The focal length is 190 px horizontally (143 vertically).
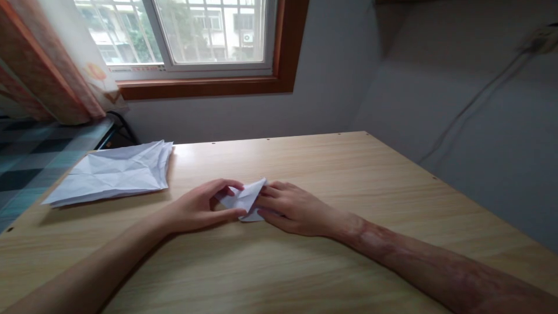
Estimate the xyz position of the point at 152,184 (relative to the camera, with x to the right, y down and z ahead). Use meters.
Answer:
(-0.276, 0.079, 0.383)

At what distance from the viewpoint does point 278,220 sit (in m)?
0.346

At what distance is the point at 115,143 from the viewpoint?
0.810 m

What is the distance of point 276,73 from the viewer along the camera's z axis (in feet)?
3.331

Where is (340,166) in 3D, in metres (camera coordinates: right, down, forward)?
(0.157, 0.031, 0.521)

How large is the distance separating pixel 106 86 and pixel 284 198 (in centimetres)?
104.8

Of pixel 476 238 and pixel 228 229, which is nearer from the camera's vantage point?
pixel 228 229

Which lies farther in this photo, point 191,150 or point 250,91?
point 250,91

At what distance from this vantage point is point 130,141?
98.6cm

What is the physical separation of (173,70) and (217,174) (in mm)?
881

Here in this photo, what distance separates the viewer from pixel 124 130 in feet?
3.085

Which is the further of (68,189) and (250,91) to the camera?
(250,91)

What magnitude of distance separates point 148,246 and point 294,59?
1.142 m

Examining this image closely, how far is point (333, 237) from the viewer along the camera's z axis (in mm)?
332

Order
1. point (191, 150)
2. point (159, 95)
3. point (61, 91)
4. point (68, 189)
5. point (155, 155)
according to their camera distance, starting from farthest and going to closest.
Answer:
point (159, 95), point (61, 91), point (191, 150), point (155, 155), point (68, 189)

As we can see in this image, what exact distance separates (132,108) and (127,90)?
12.2 cm

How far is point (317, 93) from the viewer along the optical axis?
113.3 centimetres

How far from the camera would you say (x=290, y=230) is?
33.6 cm

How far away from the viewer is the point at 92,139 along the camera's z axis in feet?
2.312

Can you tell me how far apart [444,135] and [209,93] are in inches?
46.64

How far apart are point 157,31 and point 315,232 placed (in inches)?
47.79

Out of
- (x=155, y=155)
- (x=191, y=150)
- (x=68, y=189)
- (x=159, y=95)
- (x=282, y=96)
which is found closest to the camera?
(x=68, y=189)

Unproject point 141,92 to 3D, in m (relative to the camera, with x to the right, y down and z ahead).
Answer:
(-0.738, -0.456, 0.881)
